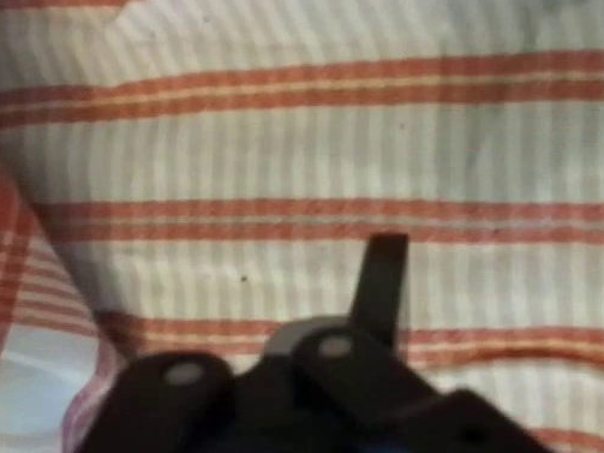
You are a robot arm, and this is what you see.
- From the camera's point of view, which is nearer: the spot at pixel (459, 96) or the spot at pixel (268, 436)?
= spot at pixel (268, 436)
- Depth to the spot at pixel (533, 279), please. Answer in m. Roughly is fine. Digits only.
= 0.17
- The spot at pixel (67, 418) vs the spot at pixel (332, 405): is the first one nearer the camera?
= No
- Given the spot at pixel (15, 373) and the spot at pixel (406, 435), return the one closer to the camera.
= spot at pixel (406, 435)
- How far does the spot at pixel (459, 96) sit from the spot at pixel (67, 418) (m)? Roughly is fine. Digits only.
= 0.12
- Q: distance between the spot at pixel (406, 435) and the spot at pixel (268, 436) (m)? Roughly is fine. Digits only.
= 0.03
